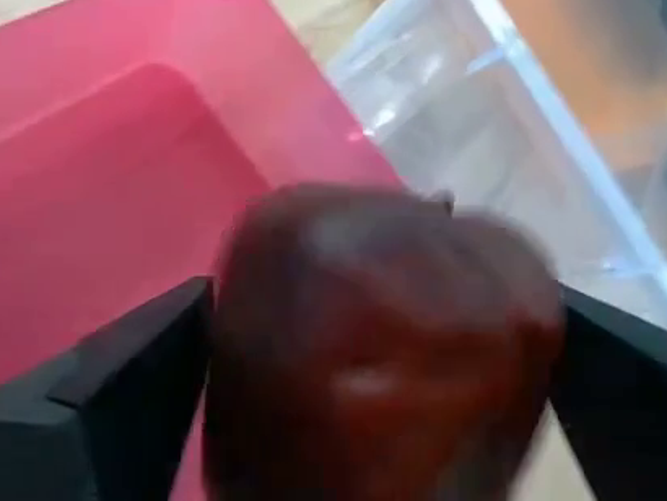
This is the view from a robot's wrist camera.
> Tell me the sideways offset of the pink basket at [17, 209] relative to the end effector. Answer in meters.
left by 0.133 m
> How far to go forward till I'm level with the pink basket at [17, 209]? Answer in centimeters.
approximately 9.8 cm
